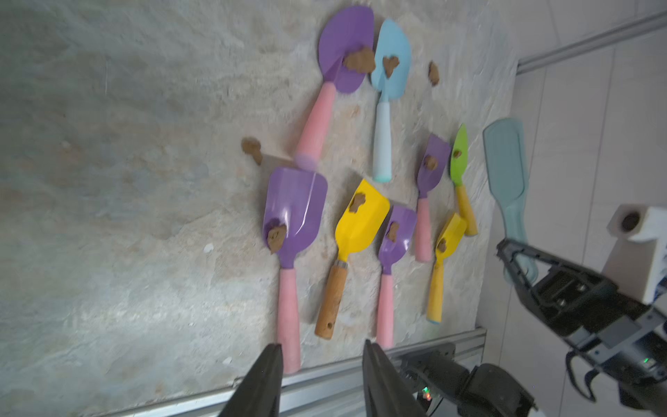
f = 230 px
Sweeping right in the camera image, does the gripper travel away from or toward the purple hand trowel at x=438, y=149?
Answer: toward
Knock the pink trowel handle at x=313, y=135 into the purple hand trowel: which way does the purple hand trowel go on camera, right or left?
Answer: right
In the OpenGL convention, where the camera looks down the negative z axis, which object has the more negative z value, the pink trowel handle or the purple hand trowel?
Answer: the purple hand trowel
If this photo were converted to a disparity image with closer points shown lighter, which would be lighter, the purple hand trowel or the pink trowel handle?
Answer: the pink trowel handle
